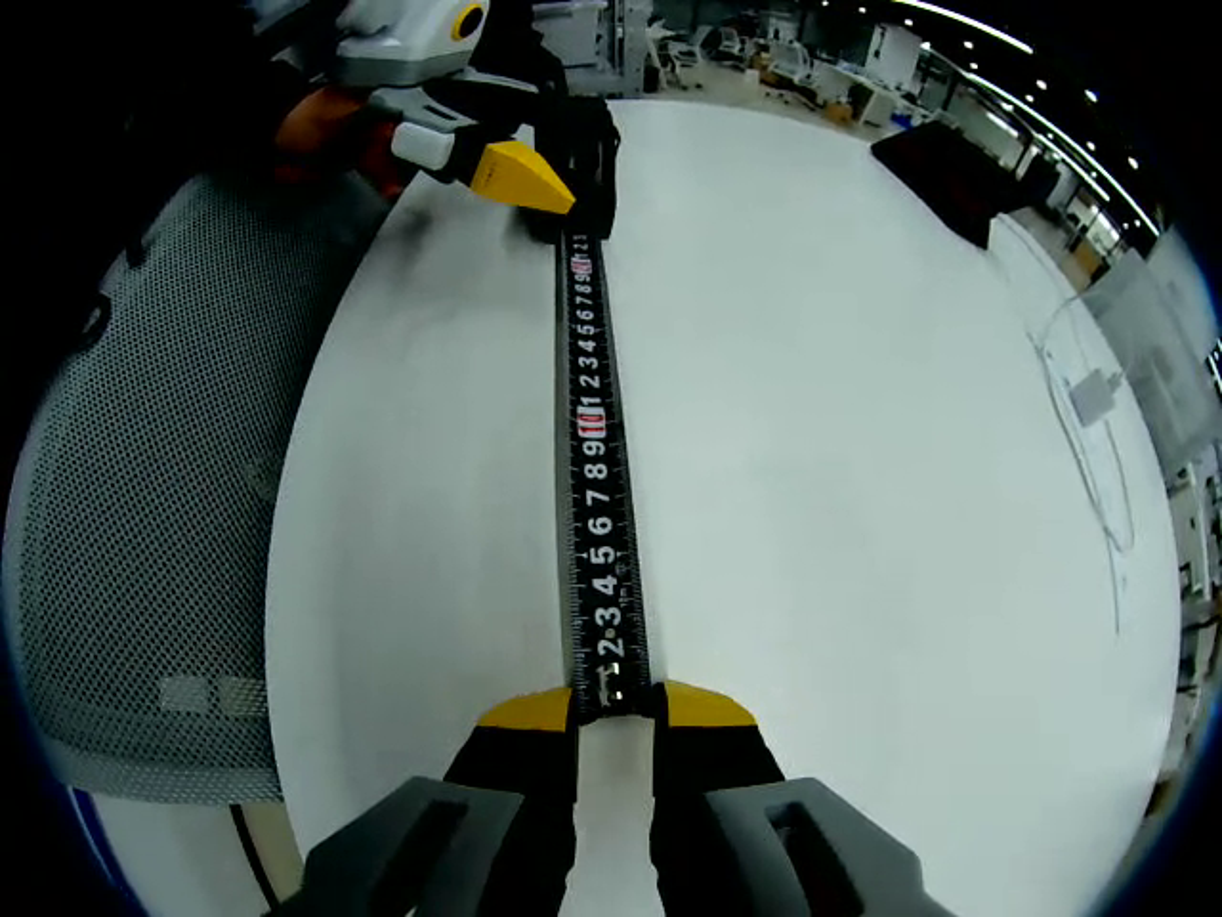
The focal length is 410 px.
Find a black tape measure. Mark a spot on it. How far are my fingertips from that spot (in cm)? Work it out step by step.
Where the fingertips would meet: pixel (627, 671), depth: about 12.5 cm
Black tape measure: pixel (600, 564), depth: about 11.9 cm
Forward = object depth - fingertip depth = 11.9 - 12.5 = -0.6 cm
Right of the fingertips: about -0.8 cm
Down from the fingertips: about -3.8 cm
Straight-line distance = sqrt(forward^2 + right^2 + down^2) = sqrt((-0.6)^2 + (-0.8)^2 + (-3.8)^2) = 3.9 cm
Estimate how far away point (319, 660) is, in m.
0.12
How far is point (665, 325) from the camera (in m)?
0.18
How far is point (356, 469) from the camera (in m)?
0.15
